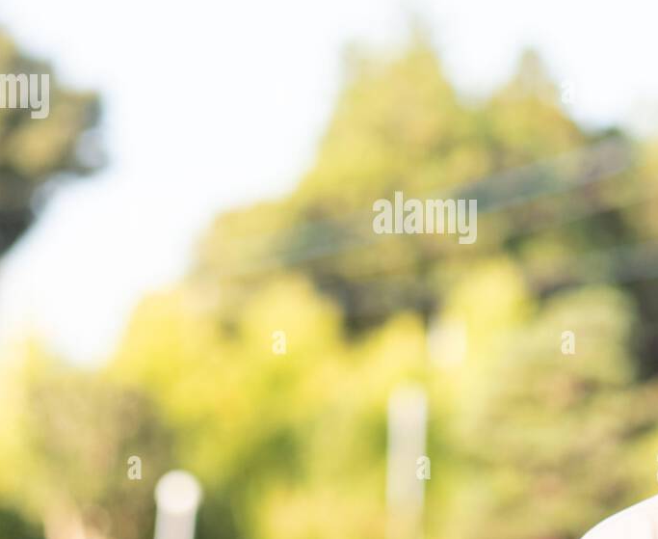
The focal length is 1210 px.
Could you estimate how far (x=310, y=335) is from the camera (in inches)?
487

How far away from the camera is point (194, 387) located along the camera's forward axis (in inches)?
476

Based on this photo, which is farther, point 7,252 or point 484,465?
point 7,252

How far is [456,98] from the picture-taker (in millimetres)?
14128

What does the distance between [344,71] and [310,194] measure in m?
1.62

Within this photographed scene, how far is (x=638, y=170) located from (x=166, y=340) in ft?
17.0

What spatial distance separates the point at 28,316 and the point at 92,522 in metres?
2.11

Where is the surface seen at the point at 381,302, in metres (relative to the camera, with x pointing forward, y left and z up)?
(13.45, -0.59, -0.36)

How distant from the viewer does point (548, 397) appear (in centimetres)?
1066

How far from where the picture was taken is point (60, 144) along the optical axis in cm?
1444

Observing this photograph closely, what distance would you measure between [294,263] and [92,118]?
2.97 m

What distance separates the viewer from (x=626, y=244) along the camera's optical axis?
12.9m

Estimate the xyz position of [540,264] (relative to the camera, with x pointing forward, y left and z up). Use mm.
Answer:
(12566, -2224, 50)

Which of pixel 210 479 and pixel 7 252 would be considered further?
pixel 7 252

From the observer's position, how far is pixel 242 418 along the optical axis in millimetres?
12058

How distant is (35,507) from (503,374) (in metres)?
4.67

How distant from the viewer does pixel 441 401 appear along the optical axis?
37.9ft

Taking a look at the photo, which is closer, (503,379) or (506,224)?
(503,379)

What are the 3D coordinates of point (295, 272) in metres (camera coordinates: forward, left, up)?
(13.88, 0.38, -0.03)

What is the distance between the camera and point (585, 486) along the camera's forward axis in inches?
411

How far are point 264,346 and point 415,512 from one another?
2502 millimetres
